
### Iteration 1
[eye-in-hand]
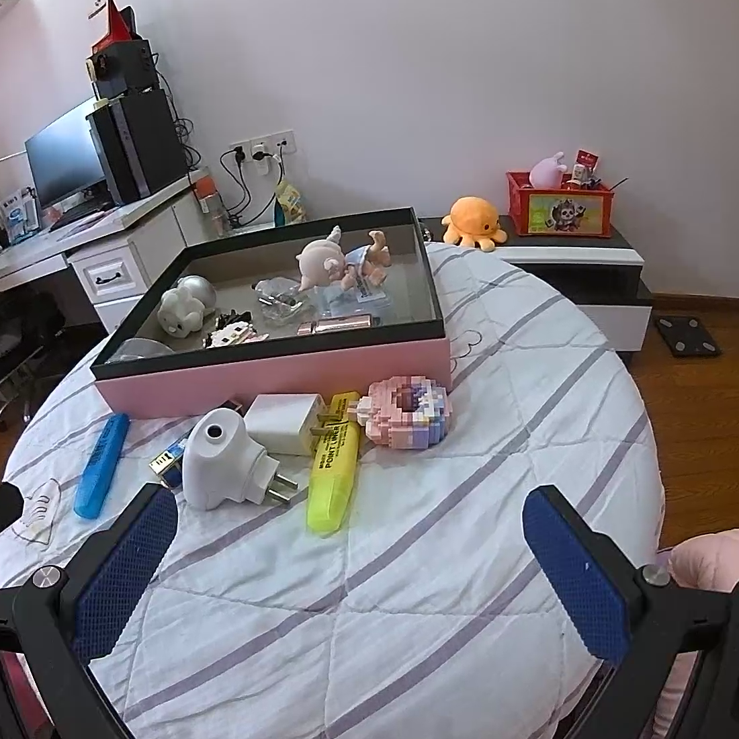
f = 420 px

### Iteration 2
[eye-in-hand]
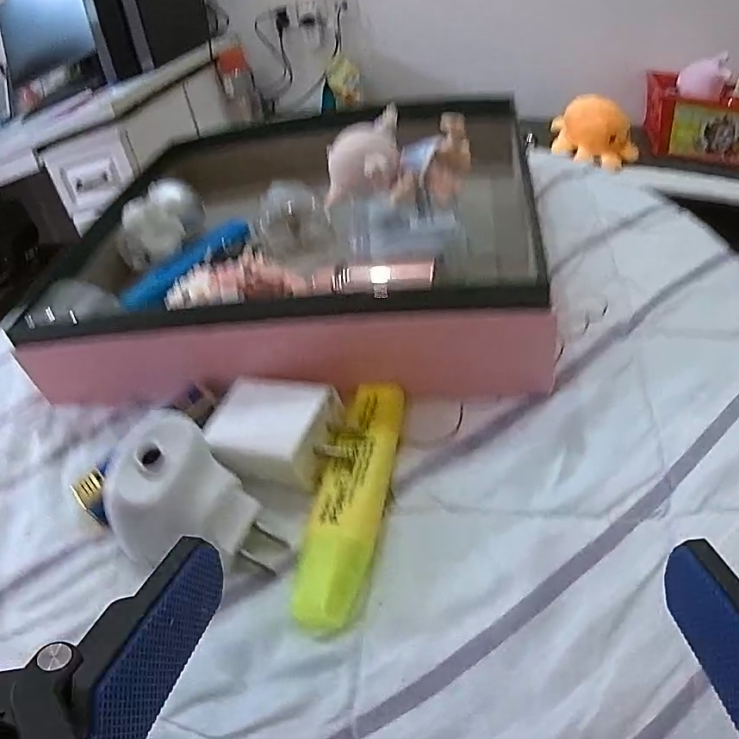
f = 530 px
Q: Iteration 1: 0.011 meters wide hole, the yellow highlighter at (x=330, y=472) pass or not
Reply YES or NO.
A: NO
